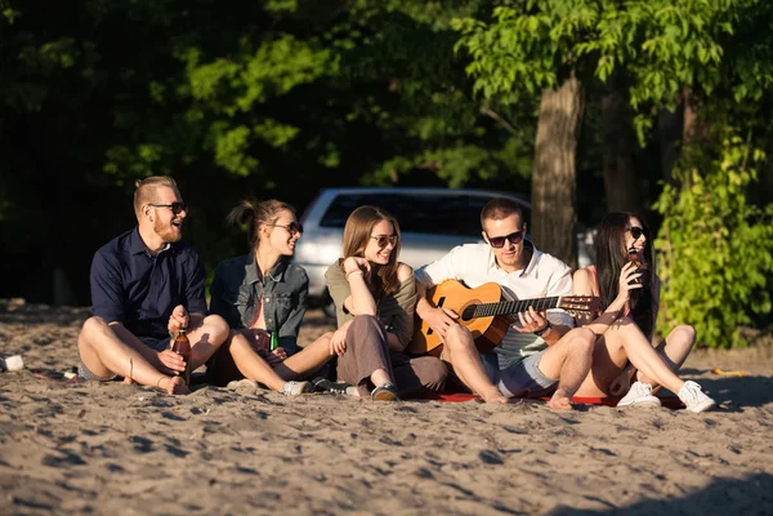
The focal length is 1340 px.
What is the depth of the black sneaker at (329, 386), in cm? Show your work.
Opposite edges: (312, 381), (350, 387)
Real size parallel to the image plane ≈ 22.2 cm
Size in the image = √((350 − 312)² + (387 − 381)²) = 38 px
Depth = focal length × real size ÷ size in the image = 1340 × 22.2 ÷ 38 = 782.8 cm
